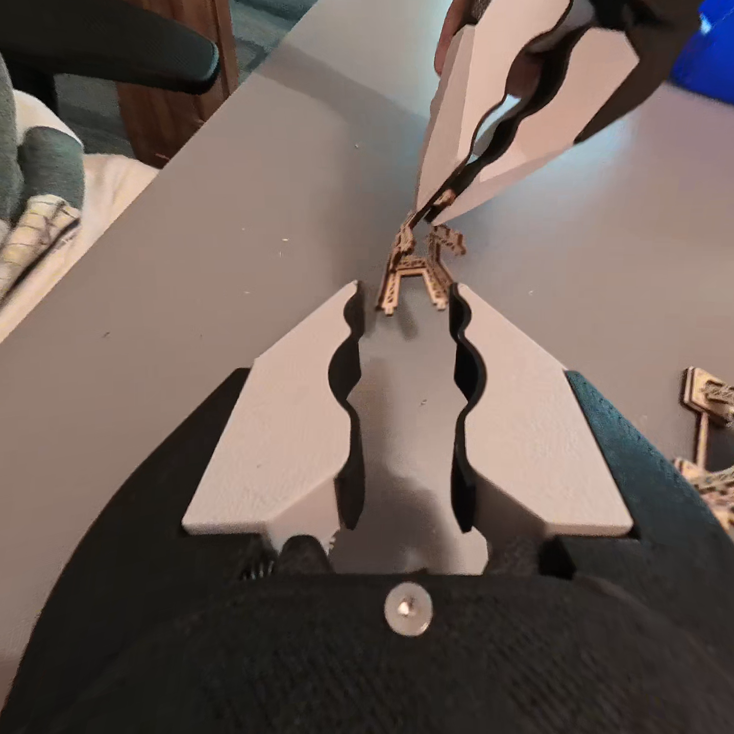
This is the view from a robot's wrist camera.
Does the spot at pixel (132, 632) lie farther from the camera than the spot at pixel (474, 44)? Write 1 for yes and 0 for no.

0

Depth reading at the spot at pixel (296, 52)? (in inches)

11.5 inches

If I'm looking through this camera, how far away is the spot at pixel (431, 366)? (in inches)

7.6 inches

